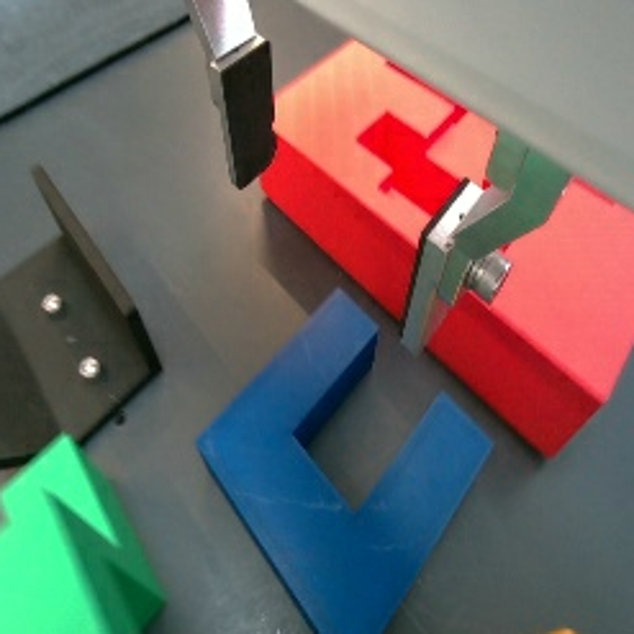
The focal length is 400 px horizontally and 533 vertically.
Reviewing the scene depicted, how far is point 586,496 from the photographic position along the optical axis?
0.681 feet

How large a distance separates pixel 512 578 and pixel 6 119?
46.4cm

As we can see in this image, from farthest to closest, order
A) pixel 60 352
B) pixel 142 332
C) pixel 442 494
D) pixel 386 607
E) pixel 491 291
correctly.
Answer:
pixel 60 352 > pixel 142 332 > pixel 442 494 > pixel 386 607 > pixel 491 291

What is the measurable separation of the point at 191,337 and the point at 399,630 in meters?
0.166

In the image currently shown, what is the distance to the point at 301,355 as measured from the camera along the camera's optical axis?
0.209m

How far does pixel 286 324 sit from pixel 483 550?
0.142 metres

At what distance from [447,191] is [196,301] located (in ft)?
0.566

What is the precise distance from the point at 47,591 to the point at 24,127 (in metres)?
0.363

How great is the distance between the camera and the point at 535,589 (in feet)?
0.616

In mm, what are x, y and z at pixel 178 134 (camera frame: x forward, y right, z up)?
(342, -120, 118)

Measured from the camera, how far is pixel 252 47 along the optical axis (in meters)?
0.135

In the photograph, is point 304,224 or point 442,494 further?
point 304,224

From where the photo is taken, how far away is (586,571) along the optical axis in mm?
192

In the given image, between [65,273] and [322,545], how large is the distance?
21.7 cm

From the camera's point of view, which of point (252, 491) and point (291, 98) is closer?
point (252, 491)

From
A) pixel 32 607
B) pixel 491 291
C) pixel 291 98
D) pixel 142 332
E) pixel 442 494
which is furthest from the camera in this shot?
pixel 291 98

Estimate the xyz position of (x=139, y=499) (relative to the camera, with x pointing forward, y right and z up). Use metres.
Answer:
(0.203, -0.092, -0.071)

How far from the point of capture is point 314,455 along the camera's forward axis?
21.5 cm

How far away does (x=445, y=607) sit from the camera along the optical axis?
0.603ft

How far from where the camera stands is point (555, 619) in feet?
0.599

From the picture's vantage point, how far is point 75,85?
0.375 meters

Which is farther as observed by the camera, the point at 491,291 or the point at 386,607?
the point at 386,607

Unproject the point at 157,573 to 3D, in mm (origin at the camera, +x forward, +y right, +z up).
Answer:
(188, -76, -93)
